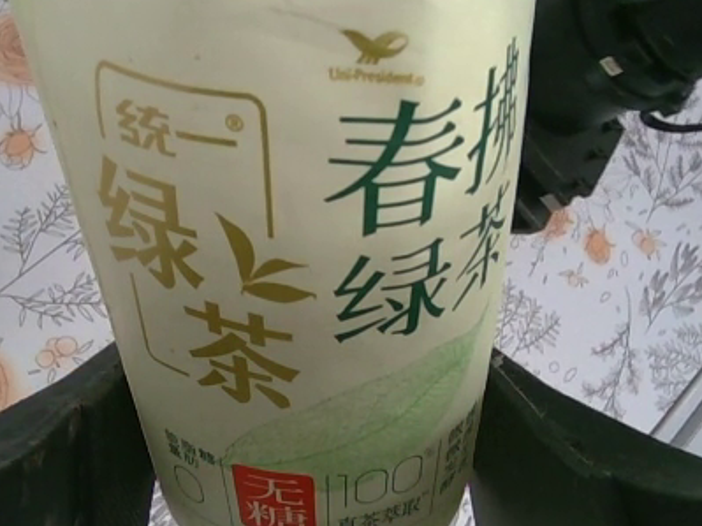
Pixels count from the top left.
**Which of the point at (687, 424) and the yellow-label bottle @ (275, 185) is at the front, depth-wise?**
the yellow-label bottle @ (275, 185)

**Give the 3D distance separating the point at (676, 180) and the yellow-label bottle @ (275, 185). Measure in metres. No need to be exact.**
0.46 metres

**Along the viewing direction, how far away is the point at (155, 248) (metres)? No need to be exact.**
0.08 metres

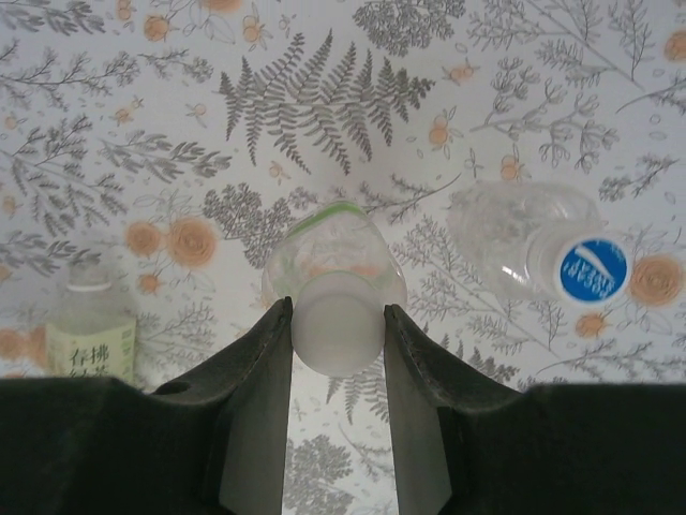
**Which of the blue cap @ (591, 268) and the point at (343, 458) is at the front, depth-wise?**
the blue cap @ (591, 268)

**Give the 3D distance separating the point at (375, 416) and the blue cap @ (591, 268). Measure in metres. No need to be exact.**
0.25 metres

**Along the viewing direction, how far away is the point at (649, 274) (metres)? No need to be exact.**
0.31 metres

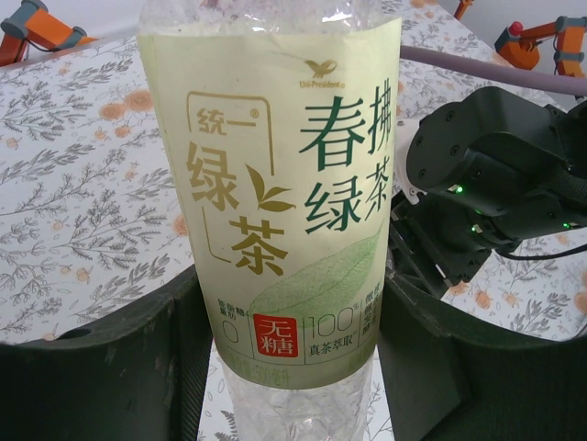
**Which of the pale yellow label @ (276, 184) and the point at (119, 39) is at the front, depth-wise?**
the pale yellow label @ (276, 184)

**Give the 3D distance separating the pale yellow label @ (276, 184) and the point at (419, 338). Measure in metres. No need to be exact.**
0.05 metres

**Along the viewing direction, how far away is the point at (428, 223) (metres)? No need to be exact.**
0.31 metres

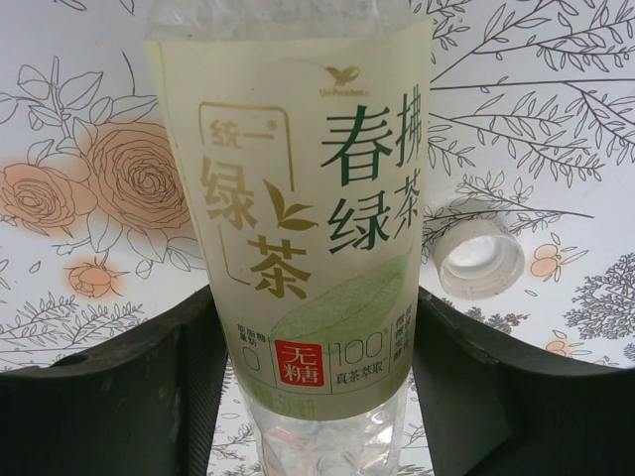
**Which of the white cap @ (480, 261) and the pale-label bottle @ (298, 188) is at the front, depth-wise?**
the pale-label bottle

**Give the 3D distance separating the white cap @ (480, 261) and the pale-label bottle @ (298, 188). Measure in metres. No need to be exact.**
0.10 metres

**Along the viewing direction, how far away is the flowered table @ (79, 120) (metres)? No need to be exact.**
0.12 metres

